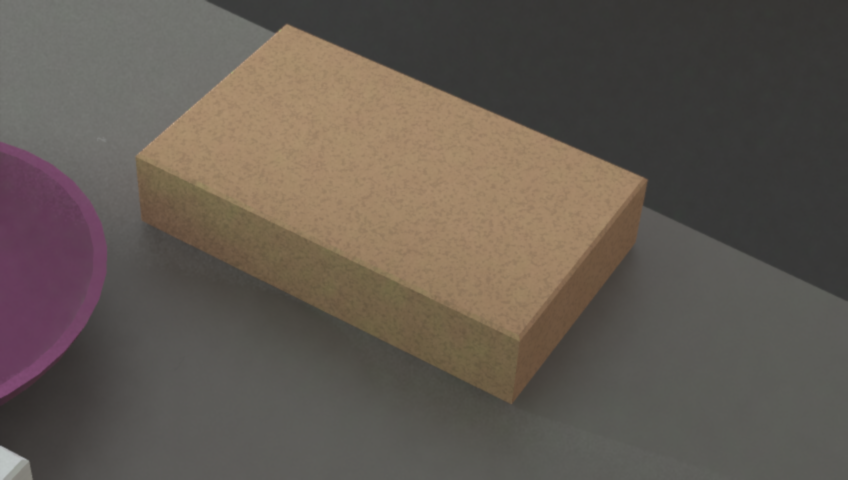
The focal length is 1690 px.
camera to the spot at pixel <337, 131> distance pls
(in m) -> The range from the camera to the spot at pixel <337, 131> is 0.410 m.
Which one's further back, the box at <394, 207> or the spot at pixel <541, 4>? -> Checking the box at <394, 207> against the spot at pixel <541, 4>, the farther from the camera turns out to be the spot at pixel <541, 4>.
From where this photo was taken, how far away is the spot at pixel <42, 207> (m)? -> The distance between the lens and the spot at pixel <42, 207> is 0.396 m.
At what distance from the camera does the spot at pixel <468, 96> appear (m)? -> The picture puts the spot at pixel <468, 96> at a depth of 1.923 m.
Checking: how far is the spot at pixel <390, 143> from my camera right now (m)? -> The depth of the spot at pixel <390, 143> is 0.407 m.
The spot at pixel <370, 163> from the spot at pixel <337, 131>, distance (m)? -> The spot at pixel <370, 163> and the spot at pixel <337, 131> are 0.014 m apart.
